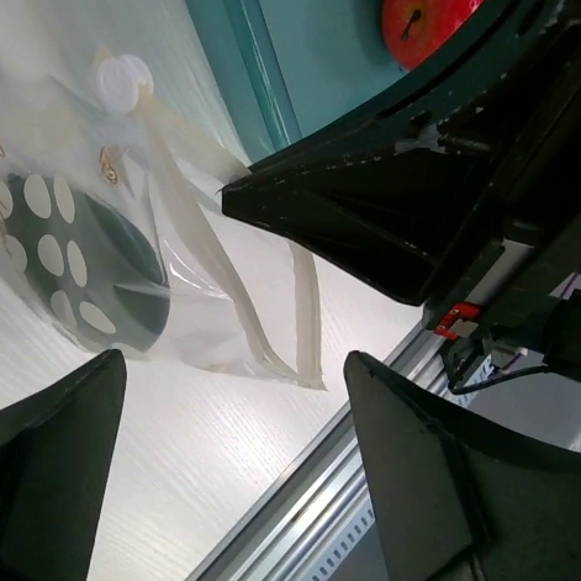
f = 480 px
Q1. How far do I shift left or right to line up with the apple at (x=417, y=25)?
A1. I'd say 0.111 meters to the right.

